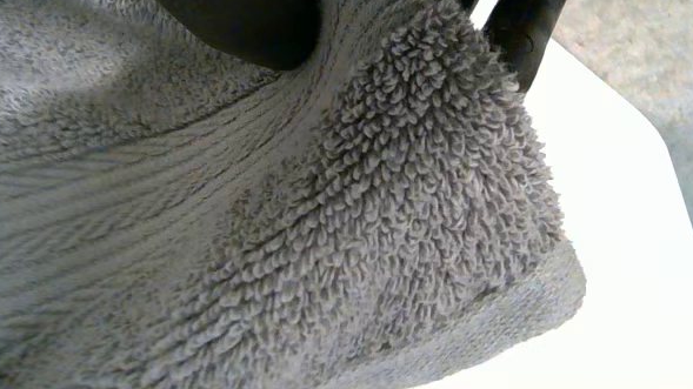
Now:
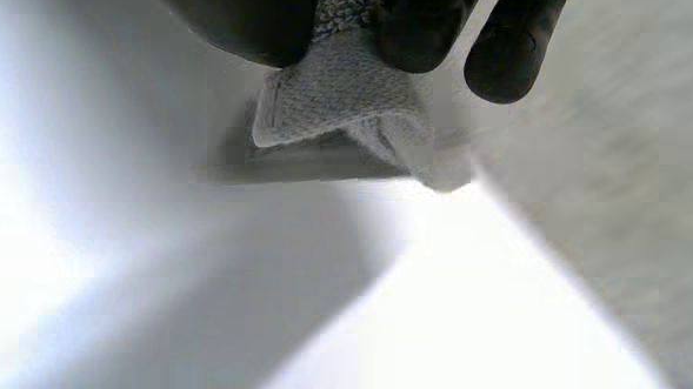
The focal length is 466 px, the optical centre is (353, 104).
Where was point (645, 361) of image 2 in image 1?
[635, 105]
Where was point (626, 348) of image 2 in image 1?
[619, 97]
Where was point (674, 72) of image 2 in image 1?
out of view
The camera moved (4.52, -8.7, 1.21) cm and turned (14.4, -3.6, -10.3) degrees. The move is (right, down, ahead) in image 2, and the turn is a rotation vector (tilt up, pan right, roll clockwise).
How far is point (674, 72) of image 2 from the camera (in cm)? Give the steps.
Same point in image 1: out of view, so can't triangulate
Depth ~ 49.1 cm
